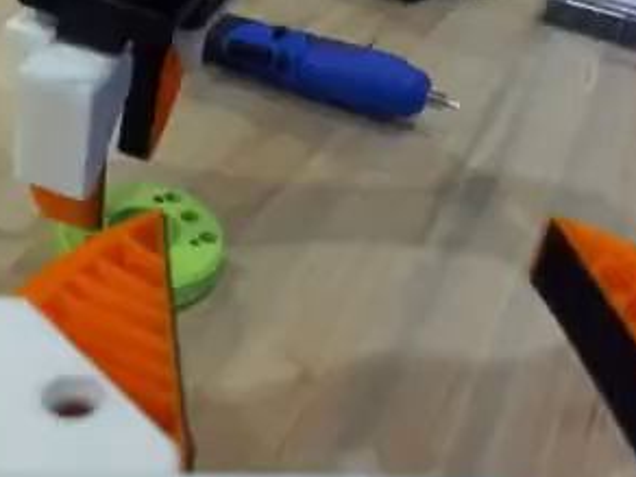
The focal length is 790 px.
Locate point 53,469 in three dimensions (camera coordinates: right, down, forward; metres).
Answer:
(-0.039, 0.034, 0.113)

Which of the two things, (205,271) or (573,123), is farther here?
(573,123)

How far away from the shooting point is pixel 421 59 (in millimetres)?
706

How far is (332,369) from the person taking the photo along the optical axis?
39.5 cm

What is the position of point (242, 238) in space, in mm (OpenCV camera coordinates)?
(-43, 0, 457)

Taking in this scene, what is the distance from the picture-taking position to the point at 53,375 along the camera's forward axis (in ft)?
0.425

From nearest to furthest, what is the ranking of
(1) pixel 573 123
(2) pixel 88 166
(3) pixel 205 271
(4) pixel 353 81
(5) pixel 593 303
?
(5) pixel 593 303
(2) pixel 88 166
(3) pixel 205 271
(4) pixel 353 81
(1) pixel 573 123

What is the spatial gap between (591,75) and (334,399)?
1.609 feet

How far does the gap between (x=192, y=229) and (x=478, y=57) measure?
0.406 m

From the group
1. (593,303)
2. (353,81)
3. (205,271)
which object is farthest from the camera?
(353,81)

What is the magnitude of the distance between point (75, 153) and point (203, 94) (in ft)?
0.883

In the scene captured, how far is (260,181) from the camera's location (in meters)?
0.507

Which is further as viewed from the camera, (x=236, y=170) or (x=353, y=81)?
(x=353, y=81)

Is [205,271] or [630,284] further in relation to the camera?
[205,271]

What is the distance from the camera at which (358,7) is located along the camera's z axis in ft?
2.549

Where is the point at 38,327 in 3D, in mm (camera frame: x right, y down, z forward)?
(-51, 17, 141)

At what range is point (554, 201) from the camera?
0.567 m

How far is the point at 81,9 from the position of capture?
0.289 meters

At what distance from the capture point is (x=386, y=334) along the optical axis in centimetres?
42.4

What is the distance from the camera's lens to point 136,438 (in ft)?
0.398

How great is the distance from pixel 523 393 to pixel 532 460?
40mm

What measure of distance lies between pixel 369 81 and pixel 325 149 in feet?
0.205

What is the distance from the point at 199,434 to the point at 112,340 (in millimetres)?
208
